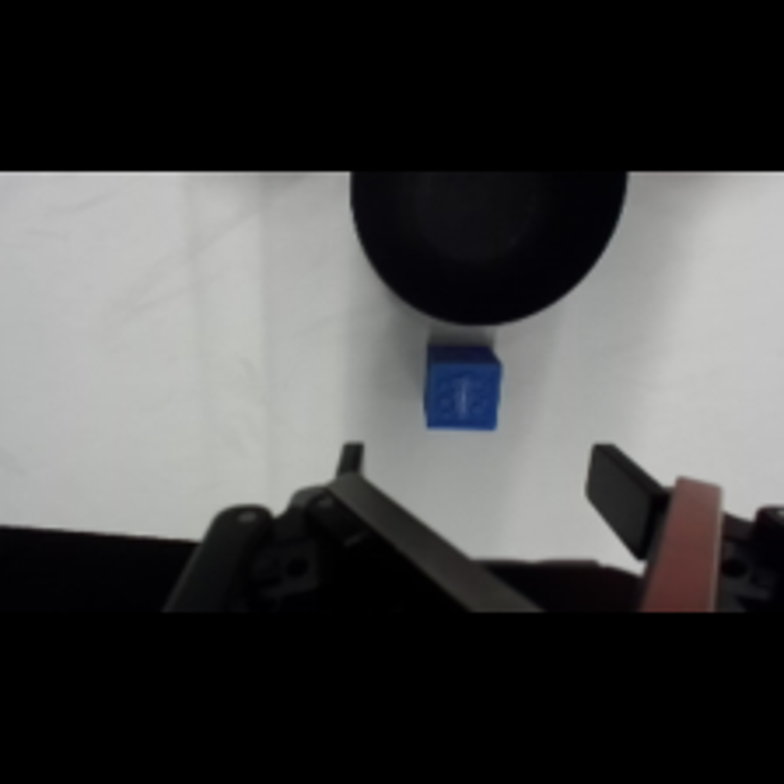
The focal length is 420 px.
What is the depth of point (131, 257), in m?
0.35
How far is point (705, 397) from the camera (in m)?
0.37
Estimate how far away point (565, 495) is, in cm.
41.2
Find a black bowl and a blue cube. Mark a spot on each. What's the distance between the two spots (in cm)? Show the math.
Black bowl: pixel (488, 243), depth ≈ 33.3 cm
Blue cube: pixel (467, 383), depth ≈ 32.5 cm
Difference across the image ≈ 11.2 cm
Depth difference = 33.3 − 32.5 = 0.8 cm
Total distance = √(difference across the image² + depth difference²) = √(11.2² + 0.8²) = 11.2 cm
